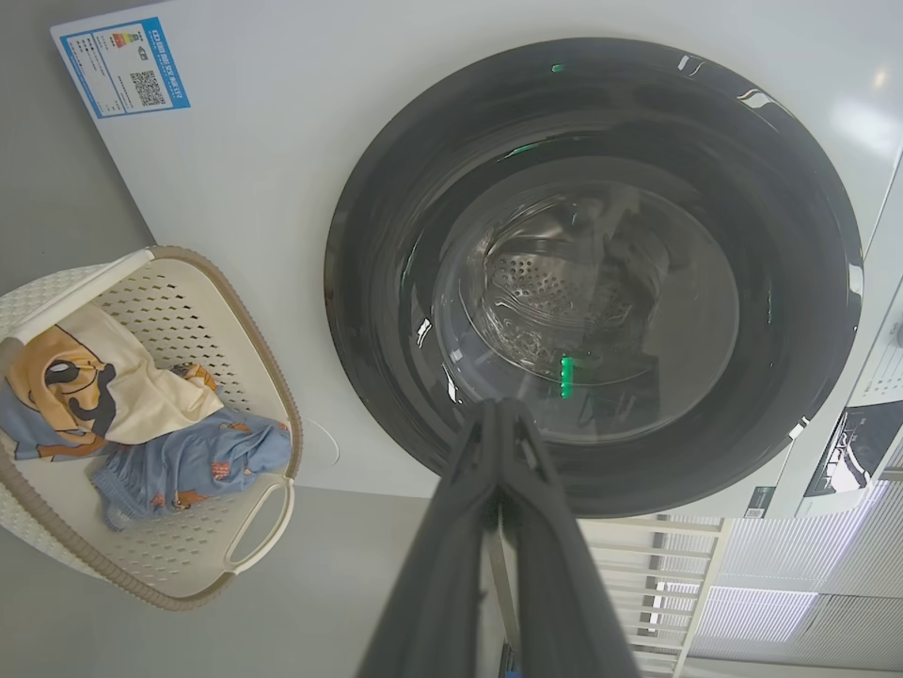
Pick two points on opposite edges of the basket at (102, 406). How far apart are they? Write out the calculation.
Real size ≈ 29.1 cm
Edges: (15, 290), (232, 579)
Size in the image = √((232 − 15)² + (579 − 290)²) = 361 px
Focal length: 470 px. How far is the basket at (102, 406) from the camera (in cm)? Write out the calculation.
Distance from the camera = focal length × real size ÷ size in the image = 470 × 29.1 ÷ 361 = 37.9 cm
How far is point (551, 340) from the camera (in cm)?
50.2
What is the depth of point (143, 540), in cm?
43.0
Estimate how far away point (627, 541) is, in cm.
178.5
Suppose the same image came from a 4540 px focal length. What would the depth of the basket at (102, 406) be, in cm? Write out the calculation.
Distance from the camera = focal length × real size ÷ size in the image = 4540 × 29.1 ÷ 361 = 366.0 cm
